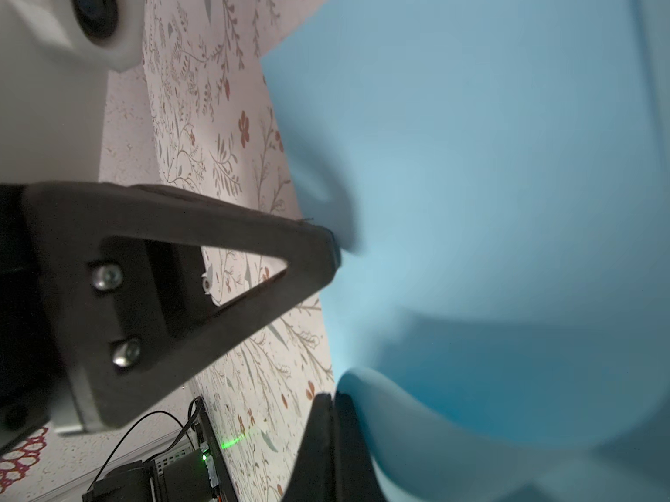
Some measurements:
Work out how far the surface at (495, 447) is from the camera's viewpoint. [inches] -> 2.7in
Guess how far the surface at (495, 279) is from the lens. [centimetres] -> 6.1cm
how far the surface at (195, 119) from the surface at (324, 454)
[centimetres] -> 25.0cm
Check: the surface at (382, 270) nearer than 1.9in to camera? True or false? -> False
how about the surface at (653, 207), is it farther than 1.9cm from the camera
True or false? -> True
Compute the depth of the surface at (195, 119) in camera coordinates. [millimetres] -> 238mm
